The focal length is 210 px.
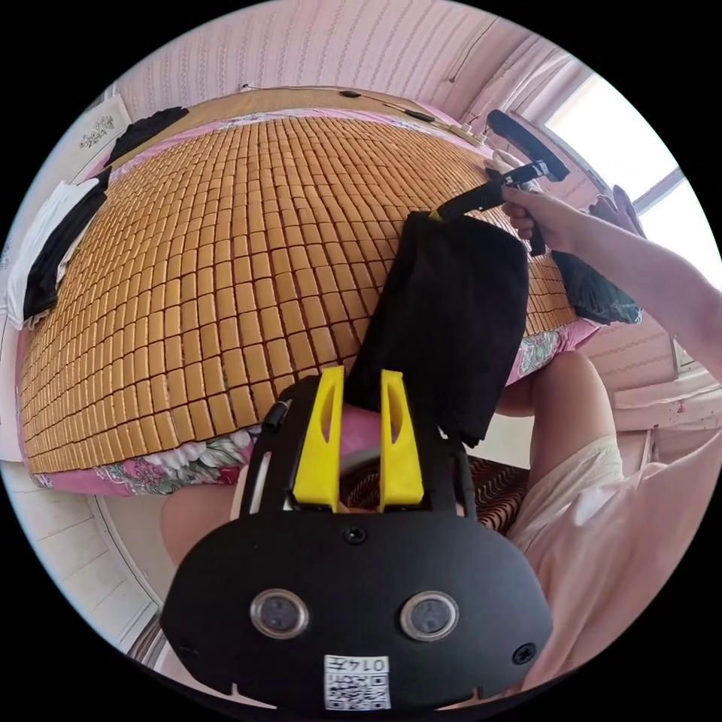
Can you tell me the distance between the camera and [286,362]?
0.23m

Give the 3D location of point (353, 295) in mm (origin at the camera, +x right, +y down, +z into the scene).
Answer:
(-12, -96, 268)

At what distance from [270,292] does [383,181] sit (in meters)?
0.36

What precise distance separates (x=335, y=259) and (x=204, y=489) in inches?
13.84

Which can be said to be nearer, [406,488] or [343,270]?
[406,488]

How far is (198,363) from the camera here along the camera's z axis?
203mm

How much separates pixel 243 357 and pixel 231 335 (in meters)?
0.03

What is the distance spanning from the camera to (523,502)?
10.80 inches

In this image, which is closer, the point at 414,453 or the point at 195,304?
the point at 414,453

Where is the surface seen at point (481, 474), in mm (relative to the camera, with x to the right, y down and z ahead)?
(266, 237, 396)

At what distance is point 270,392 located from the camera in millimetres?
218

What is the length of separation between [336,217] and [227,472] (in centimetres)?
39.5

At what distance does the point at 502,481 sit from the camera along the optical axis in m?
0.34

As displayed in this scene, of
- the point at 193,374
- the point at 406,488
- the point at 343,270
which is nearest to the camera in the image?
the point at 406,488

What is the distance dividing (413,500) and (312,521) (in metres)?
0.03

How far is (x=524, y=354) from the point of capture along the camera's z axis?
1.112 feet

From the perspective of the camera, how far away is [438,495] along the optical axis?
60 mm

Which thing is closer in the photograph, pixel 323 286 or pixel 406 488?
pixel 406 488

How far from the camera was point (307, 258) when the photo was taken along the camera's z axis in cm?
26.5

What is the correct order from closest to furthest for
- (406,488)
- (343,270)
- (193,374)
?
(406,488)
(193,374)
(343,270)

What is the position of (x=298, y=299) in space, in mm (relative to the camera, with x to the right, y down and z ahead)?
(-80, -86, 249)

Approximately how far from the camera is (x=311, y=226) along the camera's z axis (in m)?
0.28

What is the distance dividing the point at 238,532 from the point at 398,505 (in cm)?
5.0
